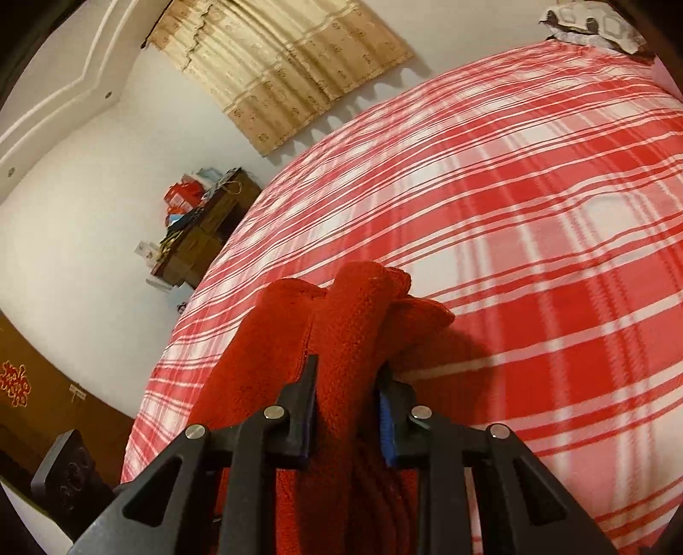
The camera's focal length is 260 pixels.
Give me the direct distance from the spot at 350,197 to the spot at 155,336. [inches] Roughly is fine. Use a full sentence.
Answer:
A string stretched from the spot at 350,197 to the spot at 155,336 would measure 86 inches.
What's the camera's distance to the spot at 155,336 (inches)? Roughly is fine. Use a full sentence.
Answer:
The depth of the spot at 155,336 is 70 inches.
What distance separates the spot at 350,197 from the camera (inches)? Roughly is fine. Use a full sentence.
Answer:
The spot at 350,197 sits 16 inches from the camera.
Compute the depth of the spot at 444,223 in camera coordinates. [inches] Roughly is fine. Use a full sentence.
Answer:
The spot at 444,223 has a depth from the camera of 9 inches.
